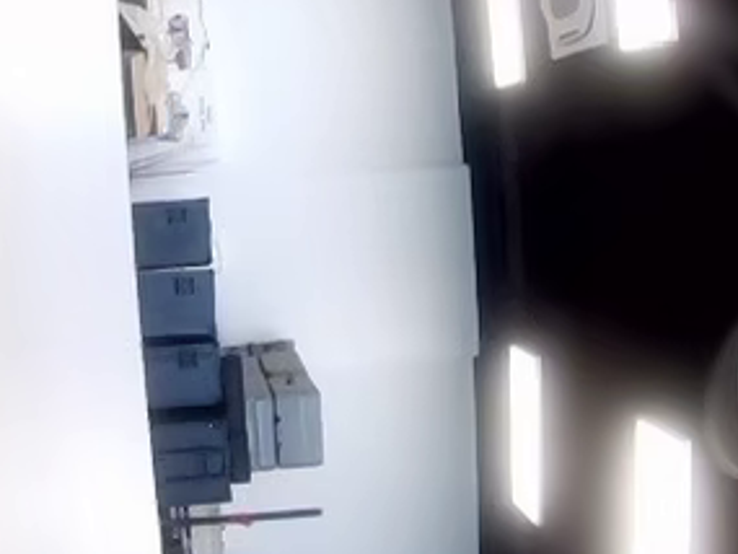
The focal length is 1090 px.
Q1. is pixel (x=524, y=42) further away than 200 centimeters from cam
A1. yep

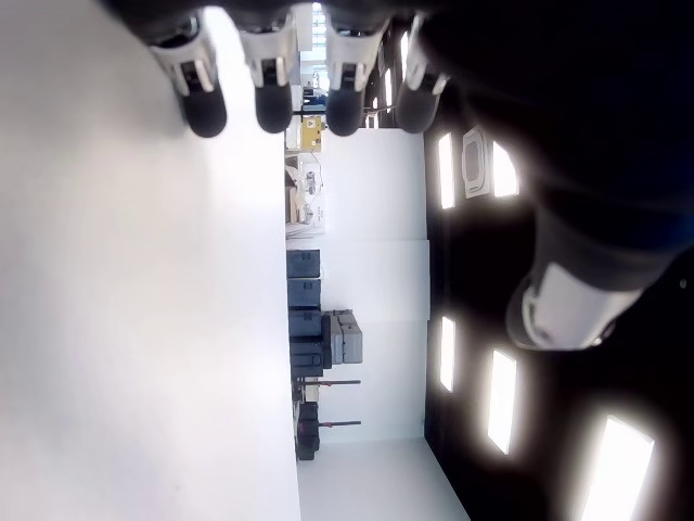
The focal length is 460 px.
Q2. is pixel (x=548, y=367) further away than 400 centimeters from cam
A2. nope

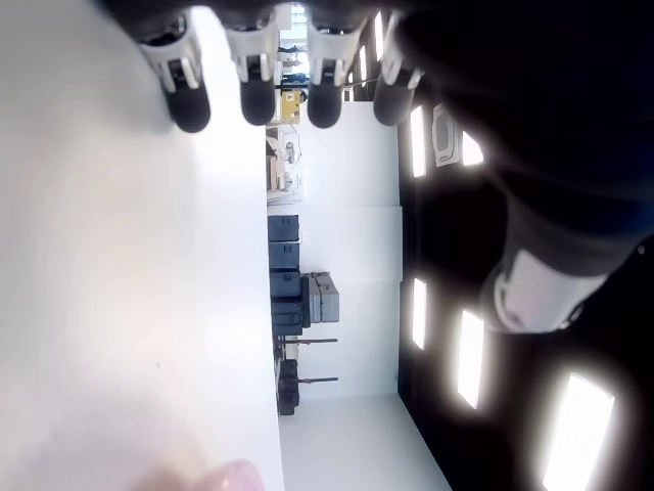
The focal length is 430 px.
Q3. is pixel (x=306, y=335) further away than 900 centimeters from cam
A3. nope

